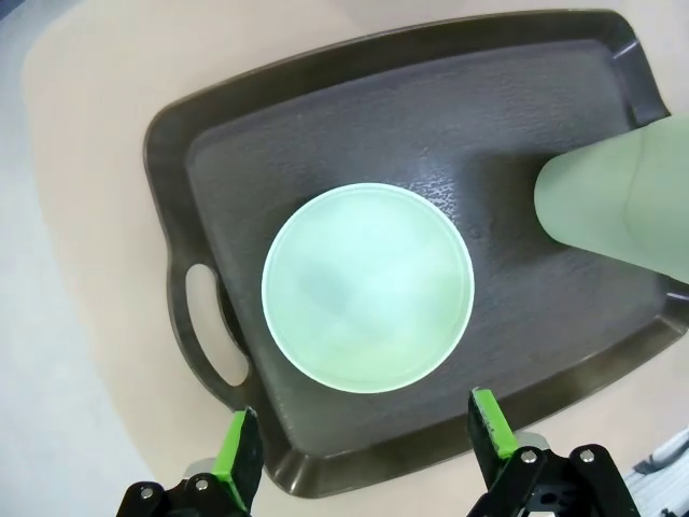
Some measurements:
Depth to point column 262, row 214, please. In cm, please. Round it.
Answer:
25 cm
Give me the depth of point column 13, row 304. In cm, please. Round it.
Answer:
26 cm
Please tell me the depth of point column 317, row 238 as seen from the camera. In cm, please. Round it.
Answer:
23 cm
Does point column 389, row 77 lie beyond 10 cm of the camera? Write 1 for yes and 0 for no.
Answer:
1
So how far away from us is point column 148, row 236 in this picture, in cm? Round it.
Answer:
25 cm
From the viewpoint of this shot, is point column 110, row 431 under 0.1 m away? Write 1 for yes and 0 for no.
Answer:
0
